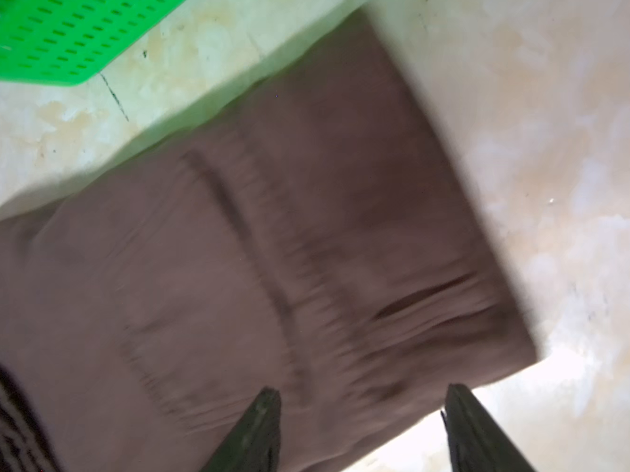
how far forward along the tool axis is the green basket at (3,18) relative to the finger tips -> Approximately 98 millimetres.
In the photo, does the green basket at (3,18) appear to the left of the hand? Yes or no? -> Yes.
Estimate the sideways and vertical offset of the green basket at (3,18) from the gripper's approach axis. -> 155 millimetres left; 105 millimetres up.
